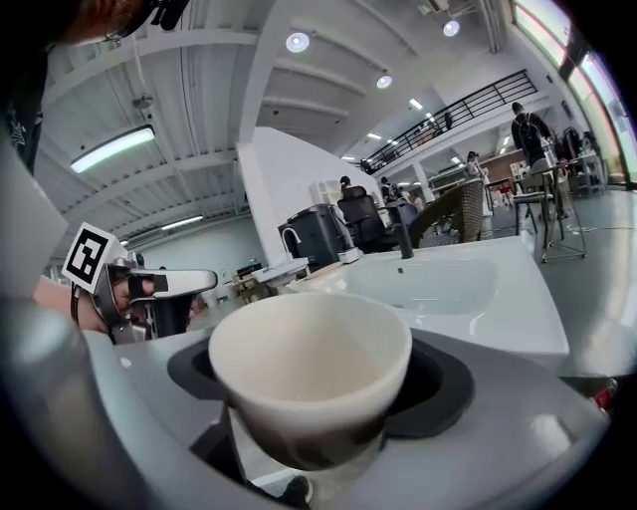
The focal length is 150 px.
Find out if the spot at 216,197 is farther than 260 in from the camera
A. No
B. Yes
A
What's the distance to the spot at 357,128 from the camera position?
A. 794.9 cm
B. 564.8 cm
B
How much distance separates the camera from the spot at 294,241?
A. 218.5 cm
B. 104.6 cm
A
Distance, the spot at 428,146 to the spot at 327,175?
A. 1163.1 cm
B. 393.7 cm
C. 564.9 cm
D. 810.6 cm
B
